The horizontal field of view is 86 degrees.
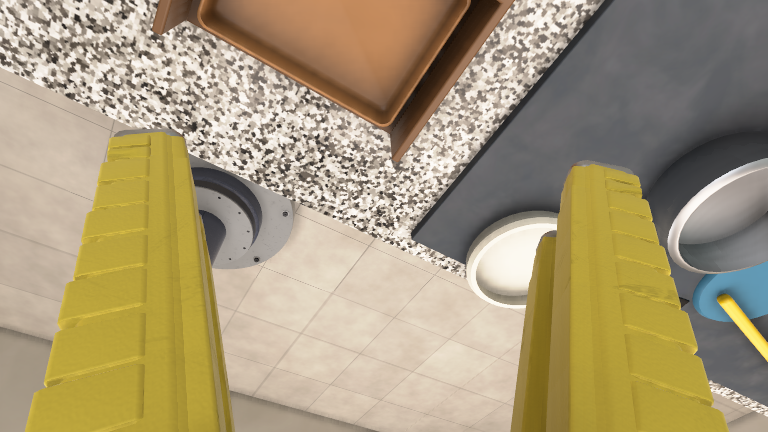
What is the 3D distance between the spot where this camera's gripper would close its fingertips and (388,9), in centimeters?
26.2

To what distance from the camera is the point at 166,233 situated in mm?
89

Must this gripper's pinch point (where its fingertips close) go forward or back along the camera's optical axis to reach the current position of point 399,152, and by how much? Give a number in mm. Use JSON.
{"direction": "forward", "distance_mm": 227}

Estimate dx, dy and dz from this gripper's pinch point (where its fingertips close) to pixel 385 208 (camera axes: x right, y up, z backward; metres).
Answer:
(0.003, 0.003, -0.336)

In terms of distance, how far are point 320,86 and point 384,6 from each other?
0.279 ft

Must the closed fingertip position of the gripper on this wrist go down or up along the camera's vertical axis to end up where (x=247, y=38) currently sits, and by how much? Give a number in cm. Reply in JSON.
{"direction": "up", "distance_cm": 14.4}

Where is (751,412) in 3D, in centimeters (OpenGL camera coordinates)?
(208.7, -111.6, -235.0)

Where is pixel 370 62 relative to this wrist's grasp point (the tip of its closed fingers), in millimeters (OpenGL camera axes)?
(-11, 132, -227)

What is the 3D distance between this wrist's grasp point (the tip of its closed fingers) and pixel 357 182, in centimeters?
31.7

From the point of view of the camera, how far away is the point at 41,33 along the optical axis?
1.187 ft

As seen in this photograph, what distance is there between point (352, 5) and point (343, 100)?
7.7cm

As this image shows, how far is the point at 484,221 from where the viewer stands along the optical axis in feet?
1.574

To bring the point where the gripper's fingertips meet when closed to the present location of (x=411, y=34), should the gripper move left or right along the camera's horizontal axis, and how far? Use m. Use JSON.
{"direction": "right", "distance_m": 0.026}

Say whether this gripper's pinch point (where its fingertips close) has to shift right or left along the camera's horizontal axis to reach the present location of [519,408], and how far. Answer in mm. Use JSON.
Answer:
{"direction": "right", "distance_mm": 35}

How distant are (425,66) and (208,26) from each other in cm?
17.6

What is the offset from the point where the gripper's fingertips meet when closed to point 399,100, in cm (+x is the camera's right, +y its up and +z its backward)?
(1.6, 9.9, -22.9)

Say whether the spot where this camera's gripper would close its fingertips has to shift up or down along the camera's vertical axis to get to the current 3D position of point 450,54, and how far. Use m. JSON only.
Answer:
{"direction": "up", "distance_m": 0.132}

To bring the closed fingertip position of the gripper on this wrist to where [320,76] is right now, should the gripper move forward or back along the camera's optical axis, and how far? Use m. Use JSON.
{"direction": "forward", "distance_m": 0.231}

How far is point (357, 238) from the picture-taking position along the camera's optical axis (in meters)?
1.519

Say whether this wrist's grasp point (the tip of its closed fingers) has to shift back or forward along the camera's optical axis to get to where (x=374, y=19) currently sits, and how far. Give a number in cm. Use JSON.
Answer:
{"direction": "forward", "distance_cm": 20.5}
